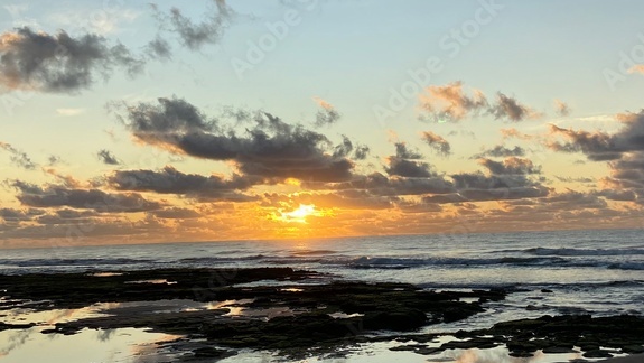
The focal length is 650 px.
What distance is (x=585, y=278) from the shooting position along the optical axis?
63.7 metres

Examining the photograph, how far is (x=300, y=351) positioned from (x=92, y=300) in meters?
29.1

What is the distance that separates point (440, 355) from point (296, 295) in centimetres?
2541

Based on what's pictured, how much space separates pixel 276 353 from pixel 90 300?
29055 millimetres

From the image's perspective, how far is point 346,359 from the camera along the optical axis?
80.8 ft

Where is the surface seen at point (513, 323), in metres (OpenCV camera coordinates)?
(9.54, 7.06, 31.92)

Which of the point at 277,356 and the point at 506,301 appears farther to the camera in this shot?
the point at 506,301

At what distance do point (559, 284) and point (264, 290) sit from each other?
26666 mm

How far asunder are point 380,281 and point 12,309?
1288 inches

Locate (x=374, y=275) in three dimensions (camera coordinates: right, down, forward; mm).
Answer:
(6361, 11189, 77509)

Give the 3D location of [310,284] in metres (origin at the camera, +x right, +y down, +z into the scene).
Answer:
(-0.98, 9.76, 62.08)

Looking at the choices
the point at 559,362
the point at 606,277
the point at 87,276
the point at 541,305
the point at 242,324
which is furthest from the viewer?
the point at 87,276

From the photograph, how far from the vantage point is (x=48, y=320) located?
126 ft

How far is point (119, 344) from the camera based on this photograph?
29102 mm

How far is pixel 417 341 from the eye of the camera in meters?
28.5

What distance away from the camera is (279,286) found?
60.0 m

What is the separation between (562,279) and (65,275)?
58.1 meters

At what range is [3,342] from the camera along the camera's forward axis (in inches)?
1208

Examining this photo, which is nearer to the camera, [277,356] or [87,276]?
[277,356]

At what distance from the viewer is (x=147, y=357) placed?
1004 inches

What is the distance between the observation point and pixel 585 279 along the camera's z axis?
62372 millimetres

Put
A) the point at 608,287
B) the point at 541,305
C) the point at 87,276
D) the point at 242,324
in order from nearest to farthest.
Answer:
the point at 242,324
the point at 541,305
the point at 608,287
the point at 87,276

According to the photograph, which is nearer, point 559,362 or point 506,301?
point 559,362
